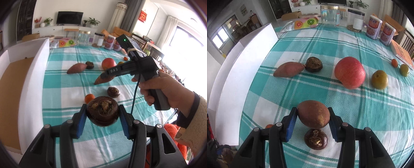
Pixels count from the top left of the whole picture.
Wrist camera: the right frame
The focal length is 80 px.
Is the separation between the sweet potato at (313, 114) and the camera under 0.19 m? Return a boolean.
true
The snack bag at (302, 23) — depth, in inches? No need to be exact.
11
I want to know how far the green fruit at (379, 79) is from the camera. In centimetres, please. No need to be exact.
13
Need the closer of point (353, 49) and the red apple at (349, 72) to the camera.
red apple at (349, 72)
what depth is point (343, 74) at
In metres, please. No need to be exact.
0.13
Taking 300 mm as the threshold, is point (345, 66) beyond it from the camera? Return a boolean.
false
